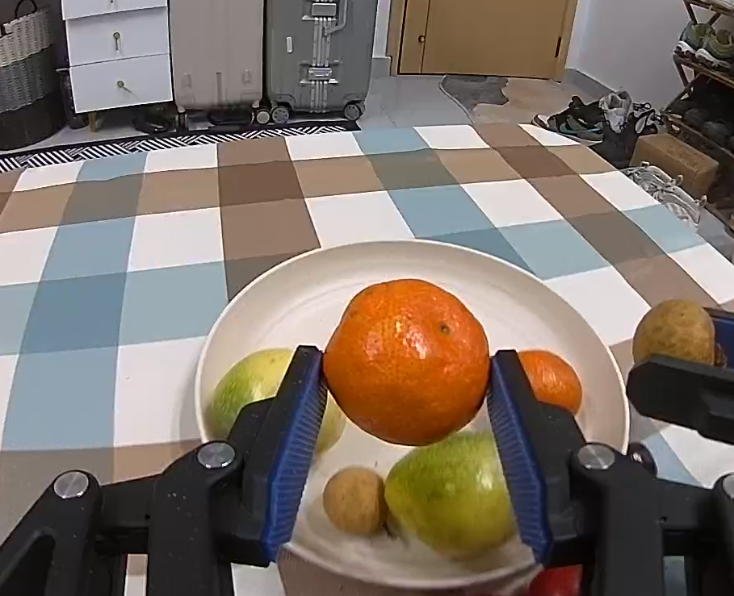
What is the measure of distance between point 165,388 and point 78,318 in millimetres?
86

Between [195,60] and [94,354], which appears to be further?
[195,60]

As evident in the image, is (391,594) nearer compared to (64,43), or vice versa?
(391,594)

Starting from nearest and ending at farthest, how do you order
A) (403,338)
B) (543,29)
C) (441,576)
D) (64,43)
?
(403,338) < (441,576) < (64,43) < (543,29)

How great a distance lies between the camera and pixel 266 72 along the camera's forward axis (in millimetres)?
1564

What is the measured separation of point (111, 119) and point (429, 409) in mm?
1852

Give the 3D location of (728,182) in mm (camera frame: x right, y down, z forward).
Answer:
(1210, -352, 1310)

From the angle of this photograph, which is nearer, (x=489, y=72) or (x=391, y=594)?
(x=391, y=594)

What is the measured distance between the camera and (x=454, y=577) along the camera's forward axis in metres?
0.163

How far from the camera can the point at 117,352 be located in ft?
0.868

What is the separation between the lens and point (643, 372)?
12.6cm

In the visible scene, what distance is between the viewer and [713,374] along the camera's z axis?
11.4 cm

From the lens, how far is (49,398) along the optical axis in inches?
9.17

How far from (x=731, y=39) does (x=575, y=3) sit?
51.47 inches

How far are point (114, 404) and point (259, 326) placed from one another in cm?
9.3

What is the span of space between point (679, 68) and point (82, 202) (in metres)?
1.942

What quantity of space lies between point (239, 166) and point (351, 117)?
1.389 meters

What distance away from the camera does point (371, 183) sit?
0.425 meters

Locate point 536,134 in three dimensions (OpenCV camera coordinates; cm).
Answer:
(20.3, -19.4, 54.8)

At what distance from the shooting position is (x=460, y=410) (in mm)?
110

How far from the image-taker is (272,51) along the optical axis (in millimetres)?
1493

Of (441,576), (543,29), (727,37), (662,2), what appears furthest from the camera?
(543,29)

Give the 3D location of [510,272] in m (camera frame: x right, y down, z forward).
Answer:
(0.089, -0.015, 0.300)
